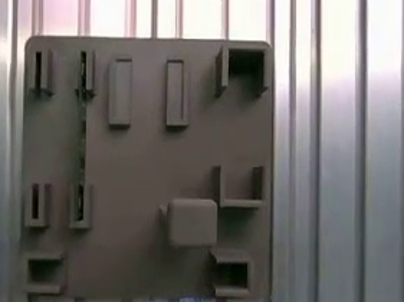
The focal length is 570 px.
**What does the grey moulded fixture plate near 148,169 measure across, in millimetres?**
Looks like 202 mm.

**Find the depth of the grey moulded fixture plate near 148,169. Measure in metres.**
Estimated at 0.472 m.

